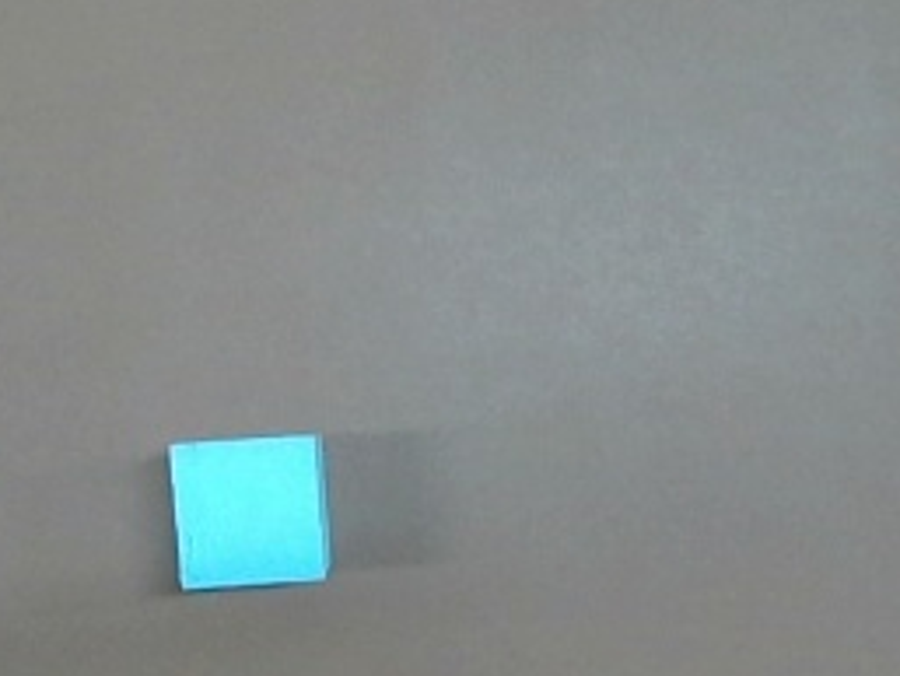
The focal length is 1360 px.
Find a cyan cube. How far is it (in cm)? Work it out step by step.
Location: (246, 492)
Edge pixels: (244, 437), (256, 588)
Span in pixels = √((256 − 244)² + (588 − 437)²) = 151 px
Physical span ≈ 6.1 cm
Depth = focal length × physical span / span in pixels = 1360 × 6.1 / 151 = 54.9 cm
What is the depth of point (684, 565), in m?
0.610
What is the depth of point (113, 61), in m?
0.590
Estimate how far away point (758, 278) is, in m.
0.597
